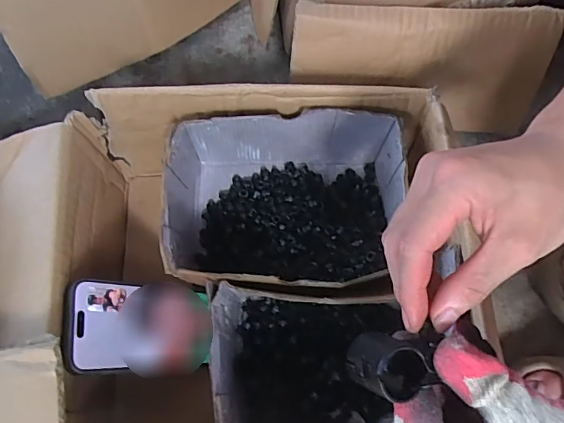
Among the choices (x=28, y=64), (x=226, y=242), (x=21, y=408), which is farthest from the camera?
(x=28, y=64)

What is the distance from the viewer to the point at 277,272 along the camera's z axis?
0.437 metres

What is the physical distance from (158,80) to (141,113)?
16.4 cm

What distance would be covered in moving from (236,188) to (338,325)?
0.576ft

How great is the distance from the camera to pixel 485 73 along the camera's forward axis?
0.479 m

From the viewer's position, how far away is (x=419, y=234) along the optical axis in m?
0.245

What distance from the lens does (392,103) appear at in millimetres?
425

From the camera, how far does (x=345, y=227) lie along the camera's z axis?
468mm

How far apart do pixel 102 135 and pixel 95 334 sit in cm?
18.4

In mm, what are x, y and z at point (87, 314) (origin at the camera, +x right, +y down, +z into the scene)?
(-149, 79, 361)

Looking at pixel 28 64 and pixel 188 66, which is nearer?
pixel 28 64

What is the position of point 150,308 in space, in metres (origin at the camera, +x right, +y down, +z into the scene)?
(-0.114, 0.084, 0.409)

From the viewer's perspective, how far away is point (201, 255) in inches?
19.00

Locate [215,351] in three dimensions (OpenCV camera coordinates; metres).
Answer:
(-0.053, 0.112, 0.376)

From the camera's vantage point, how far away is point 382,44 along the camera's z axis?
457 millimetres

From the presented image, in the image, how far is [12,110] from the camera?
1.841 ft

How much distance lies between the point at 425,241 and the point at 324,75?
0.285m

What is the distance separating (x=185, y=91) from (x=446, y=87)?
0.882ft

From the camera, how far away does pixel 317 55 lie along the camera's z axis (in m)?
0.467

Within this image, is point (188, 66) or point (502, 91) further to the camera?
point (188, 66)

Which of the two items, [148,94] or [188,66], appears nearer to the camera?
[148,94]

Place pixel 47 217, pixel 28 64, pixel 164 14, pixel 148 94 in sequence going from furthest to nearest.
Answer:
pixel 164 14 > pixel 28 64 > pixel 148 94 > pixel 47 217

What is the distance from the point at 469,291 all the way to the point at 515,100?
331 mm
